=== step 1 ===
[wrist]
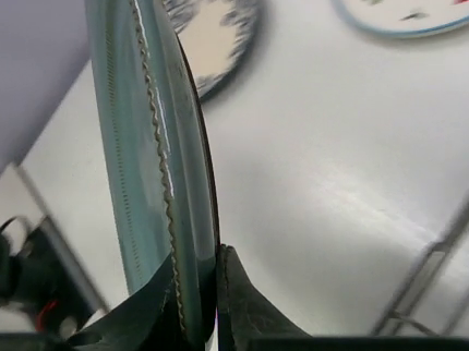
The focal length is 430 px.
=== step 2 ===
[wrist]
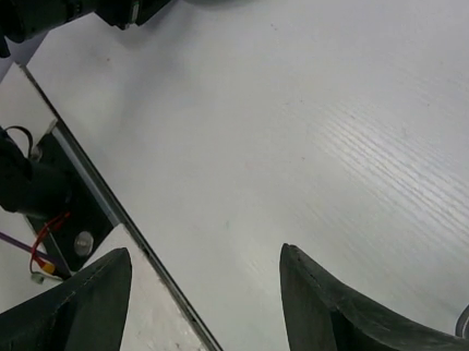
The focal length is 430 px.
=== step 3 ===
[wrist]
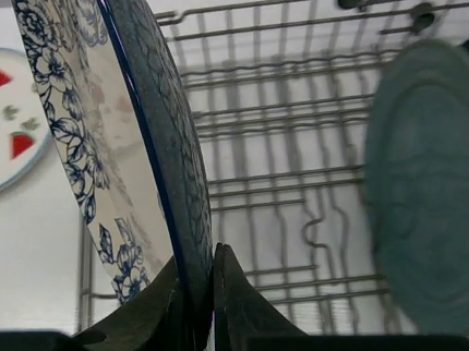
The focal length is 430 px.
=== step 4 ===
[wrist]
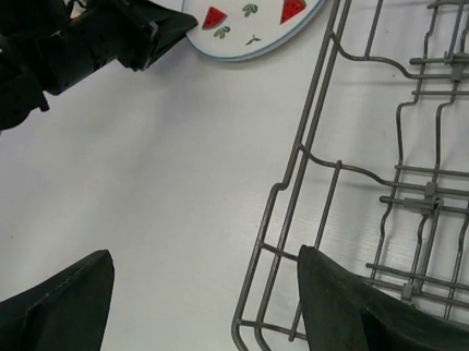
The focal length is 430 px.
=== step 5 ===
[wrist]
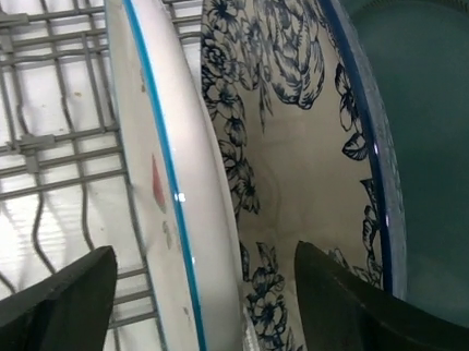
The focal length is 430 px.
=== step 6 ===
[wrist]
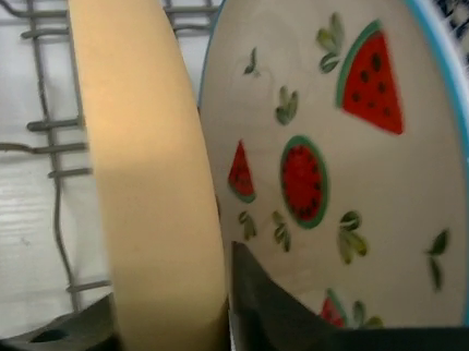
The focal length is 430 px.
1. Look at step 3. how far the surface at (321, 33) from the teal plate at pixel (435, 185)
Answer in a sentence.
The vector from the surface at (321, 33) to the teal plate at pixel (435, 185) has a length of 11.2 inches.
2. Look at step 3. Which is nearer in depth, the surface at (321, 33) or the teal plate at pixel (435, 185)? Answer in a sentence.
Of the surface at (321, 33) and the teal plate at pixel (435, 185), the camera is closer to the teal plate at pixel (435, 185).
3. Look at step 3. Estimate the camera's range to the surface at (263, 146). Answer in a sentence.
Seen from the camera, the surface at (263, 146) lies at a depth of 18.8 inches.
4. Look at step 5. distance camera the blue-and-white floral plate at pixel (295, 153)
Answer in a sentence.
The distance from the camera to the blue-and-white floral plate at pixel (295, 153) is 7.4 inches.
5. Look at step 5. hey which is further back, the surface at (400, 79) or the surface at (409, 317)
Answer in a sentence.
From the camera's viewpoint, the farther of the surface at (400, 79) and the surface at (409, 317) is the surface at (400, 79).
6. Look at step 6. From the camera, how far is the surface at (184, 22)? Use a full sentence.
The distance from the camera to the surface at (184, 22) comes out to 11.6 inches.
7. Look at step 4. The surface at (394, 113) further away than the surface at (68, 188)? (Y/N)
N
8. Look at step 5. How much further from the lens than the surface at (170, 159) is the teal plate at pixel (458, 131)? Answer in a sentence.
The teal plate at pixel (458, 131) is more remote from the camera than the surface at (170, 159) by 3.4 inches.
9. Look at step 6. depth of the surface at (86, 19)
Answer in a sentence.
The range from the camera to the surface at (86, 19) is 3.1 inches.
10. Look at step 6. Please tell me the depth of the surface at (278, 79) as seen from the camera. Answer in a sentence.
From the lens, the surface at (278, 79) is about 7.8 inches away.
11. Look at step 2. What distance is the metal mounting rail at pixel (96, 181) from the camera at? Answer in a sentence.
The metal mounting rail at pixel (96, 181) is at a depth of 19.4 inches.
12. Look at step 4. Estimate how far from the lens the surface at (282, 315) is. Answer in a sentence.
Relative to the camera, the surface at (282, 315) sits at a depth of 15.1 inches.
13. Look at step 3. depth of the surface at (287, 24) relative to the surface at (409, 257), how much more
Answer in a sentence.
Compared with the surface at (409, 257), the surface at (287, 24) is farther from the lens by 4.8 inches.
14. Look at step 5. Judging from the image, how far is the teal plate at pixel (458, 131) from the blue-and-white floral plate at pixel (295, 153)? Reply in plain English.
Straight-line distance, the teal plate at pixel (458, 131) to the blue-and-white floral plate at pixel (295, 153): 2.7 inches.
